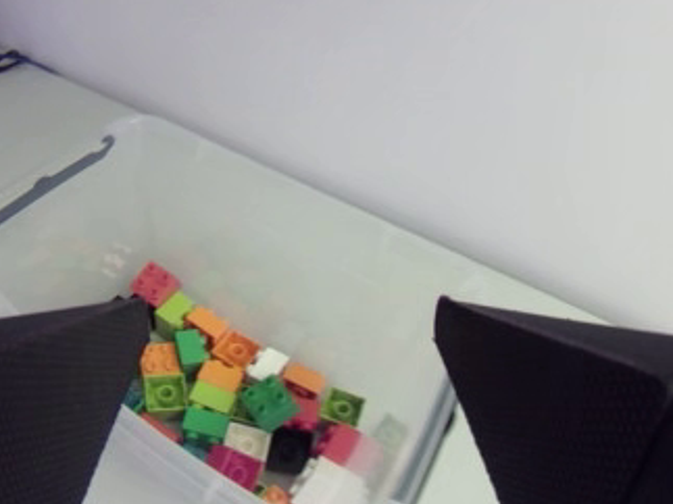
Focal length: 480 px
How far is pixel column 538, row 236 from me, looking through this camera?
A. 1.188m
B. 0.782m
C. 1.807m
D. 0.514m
D.
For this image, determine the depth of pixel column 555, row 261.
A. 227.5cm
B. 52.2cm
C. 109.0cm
B.
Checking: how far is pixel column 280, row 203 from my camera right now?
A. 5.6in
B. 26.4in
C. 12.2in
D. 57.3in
C.
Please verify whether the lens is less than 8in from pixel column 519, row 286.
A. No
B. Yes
A.
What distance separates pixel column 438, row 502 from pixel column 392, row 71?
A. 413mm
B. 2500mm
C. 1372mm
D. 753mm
A.
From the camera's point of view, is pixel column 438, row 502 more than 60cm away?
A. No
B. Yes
A.
